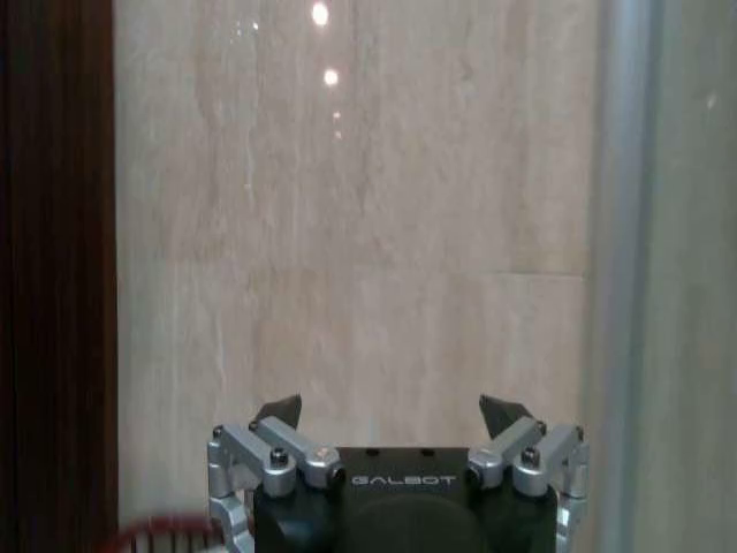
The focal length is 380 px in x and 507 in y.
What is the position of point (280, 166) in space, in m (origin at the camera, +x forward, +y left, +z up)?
(0.380, 0.094, 0.087)

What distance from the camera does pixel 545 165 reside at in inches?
15.56

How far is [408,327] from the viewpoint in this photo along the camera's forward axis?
1.287 feet

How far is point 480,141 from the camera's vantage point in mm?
390

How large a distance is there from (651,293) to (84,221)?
1.900 feet

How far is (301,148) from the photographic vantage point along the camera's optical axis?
0.38 metres

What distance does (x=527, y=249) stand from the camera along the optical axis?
1.301ft

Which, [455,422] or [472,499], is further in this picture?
[455,422]

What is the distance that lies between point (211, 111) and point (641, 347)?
1.580 ft

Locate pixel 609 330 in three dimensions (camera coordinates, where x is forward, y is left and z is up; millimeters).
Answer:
(369, -236, -37)

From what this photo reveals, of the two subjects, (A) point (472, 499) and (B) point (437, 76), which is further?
(B) point (437, 76)

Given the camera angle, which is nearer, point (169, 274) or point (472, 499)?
point (472, 499)

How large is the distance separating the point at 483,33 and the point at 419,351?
25.7 centimetres

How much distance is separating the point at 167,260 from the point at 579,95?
0.45m

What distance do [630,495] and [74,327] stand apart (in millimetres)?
564

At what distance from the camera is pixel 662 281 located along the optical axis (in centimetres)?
40.1

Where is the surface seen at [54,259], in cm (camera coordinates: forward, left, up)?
(35.9, 30.8, 1.5)

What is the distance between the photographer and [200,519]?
387 millimetres

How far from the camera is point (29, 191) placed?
0.35m

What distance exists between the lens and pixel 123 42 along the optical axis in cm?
36.6

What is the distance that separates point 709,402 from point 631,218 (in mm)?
190
